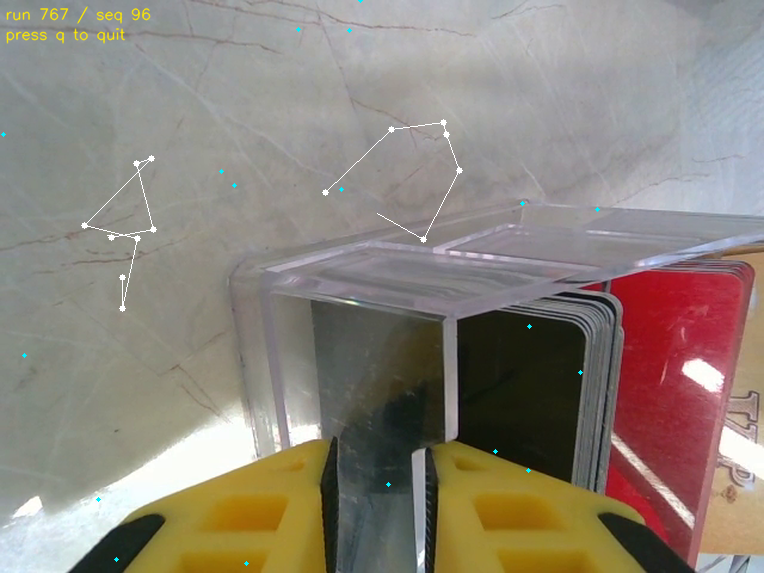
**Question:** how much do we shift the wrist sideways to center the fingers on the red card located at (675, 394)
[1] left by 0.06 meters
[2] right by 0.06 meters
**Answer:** [2] right by 0.06 meters

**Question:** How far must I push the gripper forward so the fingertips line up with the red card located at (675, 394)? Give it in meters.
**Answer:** 0.01 meters

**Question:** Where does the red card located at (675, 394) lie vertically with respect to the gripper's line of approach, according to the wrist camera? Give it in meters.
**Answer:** Up by 0.01 meters

